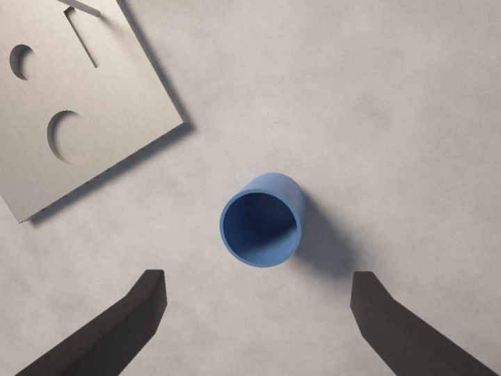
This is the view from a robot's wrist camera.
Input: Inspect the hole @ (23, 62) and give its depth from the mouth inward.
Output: 0.3 inches.
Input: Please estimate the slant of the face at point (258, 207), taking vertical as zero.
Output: 90°.
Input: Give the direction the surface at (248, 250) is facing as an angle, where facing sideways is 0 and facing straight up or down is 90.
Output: 0°.
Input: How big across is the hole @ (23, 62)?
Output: 1.1 inches.
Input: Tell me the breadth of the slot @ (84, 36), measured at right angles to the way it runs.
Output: 0.4 inches.
